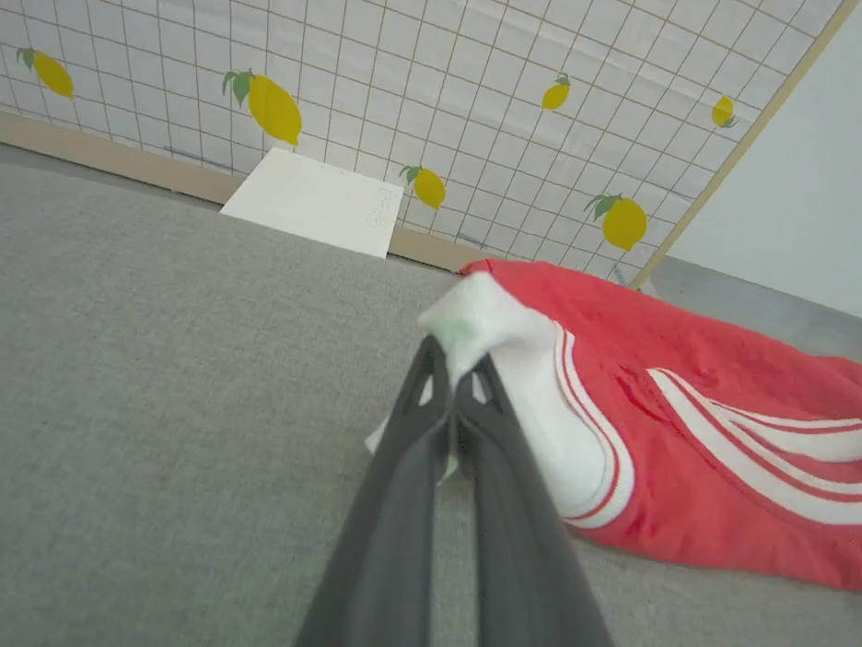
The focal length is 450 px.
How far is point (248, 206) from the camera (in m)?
0.602
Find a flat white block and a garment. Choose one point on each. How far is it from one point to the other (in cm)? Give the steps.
Flat white block: pixel (316, 204), depth ≈ 64.8 cm
Garment: pixel (768, 443), depth ≈ 20.5 cm
Difference in the image plane ≈ 39.4 cm
Depth difference = 64.8 - 20.5 = 44.3 cm
Total distance = sqrt(difference in the image plane^2 + depth difference^2) = sqrt(39.4^2 + 44.3^2) = 59.3 cm
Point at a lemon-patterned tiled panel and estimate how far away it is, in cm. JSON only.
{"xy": [446, 84], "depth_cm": 62.7}
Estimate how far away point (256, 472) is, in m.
0.149
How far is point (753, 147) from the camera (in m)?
0.826
